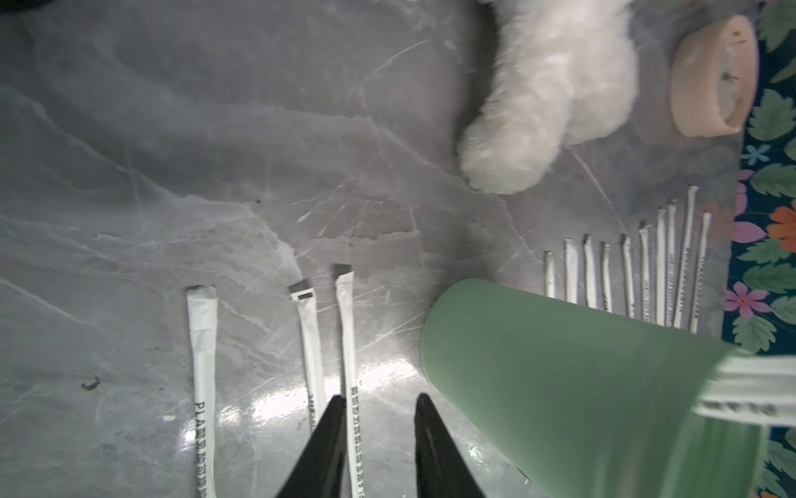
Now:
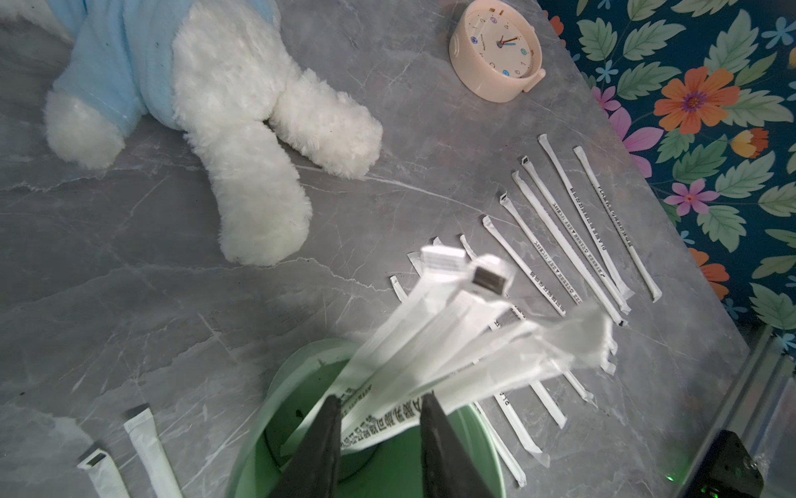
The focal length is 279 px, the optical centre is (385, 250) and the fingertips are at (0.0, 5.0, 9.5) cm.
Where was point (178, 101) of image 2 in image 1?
out of view
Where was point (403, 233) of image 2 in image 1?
[570, 217]
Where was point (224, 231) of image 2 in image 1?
[479, 138]
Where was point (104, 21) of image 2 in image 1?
out of view
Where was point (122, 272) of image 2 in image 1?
[364, 124]
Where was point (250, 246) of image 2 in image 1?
[490, 166]
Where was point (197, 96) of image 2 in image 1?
out of view
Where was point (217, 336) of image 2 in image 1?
[415, 233]
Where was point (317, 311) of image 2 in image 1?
[489, 253]
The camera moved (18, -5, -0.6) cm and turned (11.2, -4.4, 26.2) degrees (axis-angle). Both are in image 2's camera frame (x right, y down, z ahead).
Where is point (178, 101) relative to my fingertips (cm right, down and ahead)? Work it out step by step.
Match in image 1: out of view, so can't triangulate
Estimated depth ≈ 18.6 cm
Right of the camera ≈ -13.8 cm
Down from the camera ≈ -9.4 cm
Offset = (right, down, depth) - fingertips = (-13.8, -9.4, 18.6) - (0.0, 5.0, 9.5) = (-13.8, -14.4, 9.1) cm
Between the fingers? no
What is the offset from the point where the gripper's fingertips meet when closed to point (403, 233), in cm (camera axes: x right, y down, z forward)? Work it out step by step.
Match in image 1: (570, 217)
Lens distortion: small
Corrected for the turn = (570, 217) rotated by (-11.2, 4.4, -26.2) degrees = (572, 185)
Parallax in x = 572 - 403 = 169 px
Pixels from centre = 572 - 385 = 187 px
Depth = (focal length · move right - pixels from centre · move ahead) / parallax = (279 · 18 - 187 · (-0.6)) / 169 = (5022 - (-112.2)) / 169 = 5134.2 / 169 = 30.4 cm
Right of the camera = (x - centre x) · depth / focal length = (403 - 385) · 30.4 / 279 = 2.0 cm
Down from the camera = (y - centre y) · depth / focal length = (233 - 250) · 30.4 / 279 = -1.9 cm
Offset = (right, down, depth) - fingertips = (2.0, -1.9, 30.4) - (0.0, 5.0, 9.5) = (2.0, -6.9, 20.9) cm
Between the fingers? no
